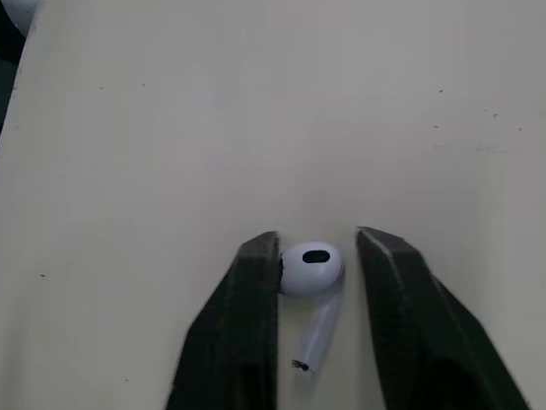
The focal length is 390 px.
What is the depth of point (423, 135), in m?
0.11
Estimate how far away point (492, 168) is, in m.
0.10
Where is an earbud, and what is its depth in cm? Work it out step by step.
Position in the image: (313, 263)
Edges: (312, 241), (312, 373)
Span in the image = 373 − 241 = 132 px
Actual span ≈ 3.2 cm
Distance = focal length × actual span / span in the image = 390 × 3.2 / 132 = 9.5 cm
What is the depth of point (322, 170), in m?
0.11
